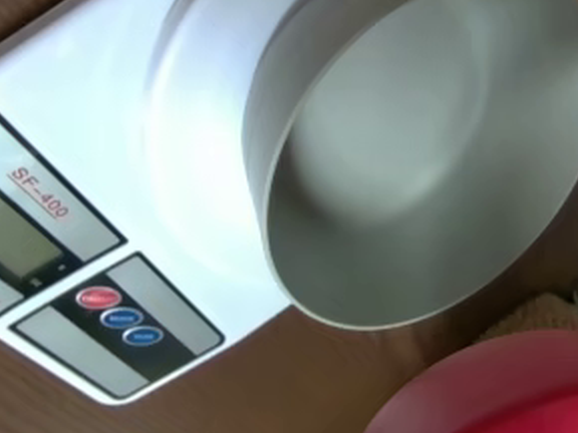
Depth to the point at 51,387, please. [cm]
28.8 centimetres

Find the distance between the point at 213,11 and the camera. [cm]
18.6 centimetres

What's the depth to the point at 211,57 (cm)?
19.2 centimetres

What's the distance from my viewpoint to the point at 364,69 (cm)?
21.3 centimetres

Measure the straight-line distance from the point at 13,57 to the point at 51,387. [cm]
15.7 centimetres

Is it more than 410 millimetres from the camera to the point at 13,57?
No

